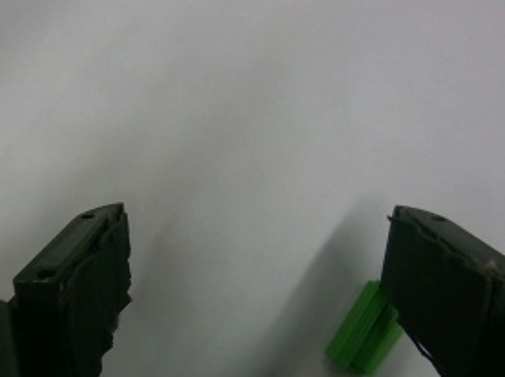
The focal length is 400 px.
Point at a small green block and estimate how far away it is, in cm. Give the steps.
Position in the image: (363, 330)
Edge pixels: (344, 371), (387, 303)
Apparent size = √((387 - 344)² + (371 - 303)²) = 80 px
Physical size ≈ 2.2 cm
Distance from the camera = focal length · physical size / apparent size = 400 · 2.2 / 80 = 11.0 cm
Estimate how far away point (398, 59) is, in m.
0.129
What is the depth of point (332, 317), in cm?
11.0
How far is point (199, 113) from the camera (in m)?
0.124
